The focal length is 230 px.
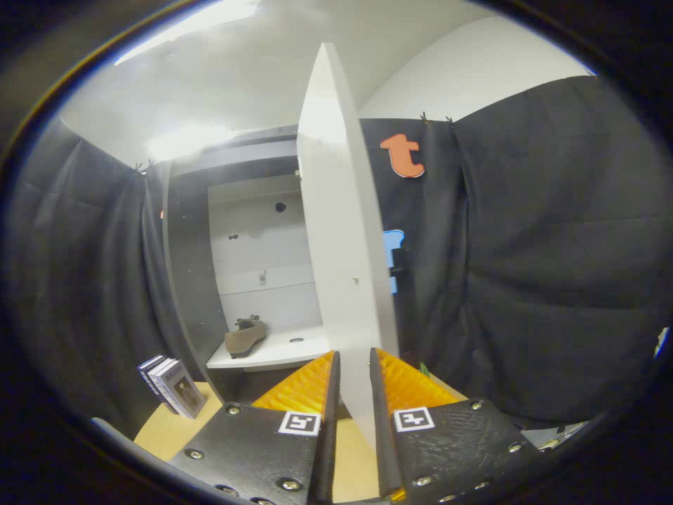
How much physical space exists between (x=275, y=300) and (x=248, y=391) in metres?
0.382

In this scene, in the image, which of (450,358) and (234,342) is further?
(450,358)

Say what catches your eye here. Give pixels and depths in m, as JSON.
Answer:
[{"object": "shoe cabinet", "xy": [250, 231], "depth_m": 0.758}]

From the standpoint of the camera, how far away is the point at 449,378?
3.190 feet

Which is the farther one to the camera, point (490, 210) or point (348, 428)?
point (490, 210)

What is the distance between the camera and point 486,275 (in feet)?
2.759

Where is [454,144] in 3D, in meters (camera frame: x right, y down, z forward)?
(0.570, -0.626, 0.915)

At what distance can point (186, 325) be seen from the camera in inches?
16.82

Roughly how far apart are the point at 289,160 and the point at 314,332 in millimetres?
577

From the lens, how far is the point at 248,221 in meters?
0.759

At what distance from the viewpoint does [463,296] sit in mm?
948

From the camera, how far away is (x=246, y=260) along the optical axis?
75.0 cm

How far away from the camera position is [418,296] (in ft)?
3.052

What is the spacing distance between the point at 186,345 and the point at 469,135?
1.802 meters

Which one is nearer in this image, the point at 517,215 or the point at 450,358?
the point at 517,215

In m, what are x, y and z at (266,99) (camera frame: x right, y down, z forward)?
(-0.668, -1.591, 1.569)

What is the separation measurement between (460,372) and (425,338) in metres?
0.393

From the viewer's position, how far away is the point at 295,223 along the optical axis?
0.795 meters
